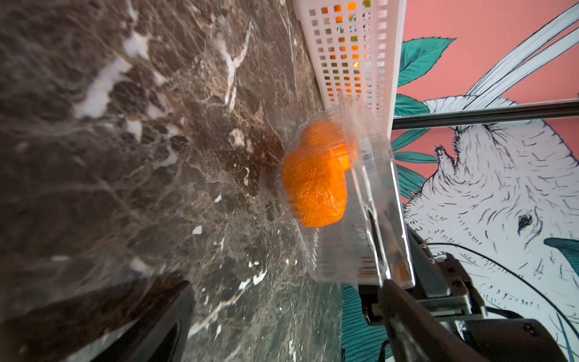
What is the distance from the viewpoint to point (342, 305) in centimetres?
59.4

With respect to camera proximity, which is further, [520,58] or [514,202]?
[514,202]

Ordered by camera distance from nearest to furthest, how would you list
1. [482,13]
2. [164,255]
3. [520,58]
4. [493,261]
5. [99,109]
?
[99,109] < [164,255] < [482,13] < [520,58] < [493,261]

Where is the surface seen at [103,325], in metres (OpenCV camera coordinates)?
(-0.060, 0.047, 0.067)

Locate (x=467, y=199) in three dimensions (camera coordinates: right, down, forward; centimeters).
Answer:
(57.5, 7.0, 63.5)

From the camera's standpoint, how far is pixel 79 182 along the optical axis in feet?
0.202

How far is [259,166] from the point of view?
0.522 feet

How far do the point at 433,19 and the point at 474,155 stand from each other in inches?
17.56

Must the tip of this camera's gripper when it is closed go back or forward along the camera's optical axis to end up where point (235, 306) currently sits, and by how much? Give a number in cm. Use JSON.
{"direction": "forward", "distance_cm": 3.8}

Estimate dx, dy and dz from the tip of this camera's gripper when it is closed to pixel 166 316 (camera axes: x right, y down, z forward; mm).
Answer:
(-44, -2, -21)

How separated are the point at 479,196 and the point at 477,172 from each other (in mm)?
74

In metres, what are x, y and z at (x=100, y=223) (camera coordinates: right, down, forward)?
(-0.060, 0.015, 0.066)

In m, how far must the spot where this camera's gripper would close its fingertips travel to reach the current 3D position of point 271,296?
0.099

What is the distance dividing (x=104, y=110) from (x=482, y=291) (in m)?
0.844

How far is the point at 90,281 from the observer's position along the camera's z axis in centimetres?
6.4

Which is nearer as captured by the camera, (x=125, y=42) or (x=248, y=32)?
(x=125, y=42)

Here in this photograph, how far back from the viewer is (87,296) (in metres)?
0.064

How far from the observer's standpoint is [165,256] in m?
0.088

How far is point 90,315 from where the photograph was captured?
2.52 inches

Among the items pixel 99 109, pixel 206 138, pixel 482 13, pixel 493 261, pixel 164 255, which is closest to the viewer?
pixel 99 109

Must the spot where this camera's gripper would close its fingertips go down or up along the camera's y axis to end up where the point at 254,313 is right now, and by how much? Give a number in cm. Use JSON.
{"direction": "down", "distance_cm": 4.8}

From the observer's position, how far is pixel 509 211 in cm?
58.8

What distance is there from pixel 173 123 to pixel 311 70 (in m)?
0.254

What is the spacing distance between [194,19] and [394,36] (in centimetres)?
18.5

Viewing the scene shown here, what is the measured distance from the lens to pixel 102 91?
6.7 centimetres

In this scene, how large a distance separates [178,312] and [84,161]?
0.062m

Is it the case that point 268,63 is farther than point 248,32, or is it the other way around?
point 268,63
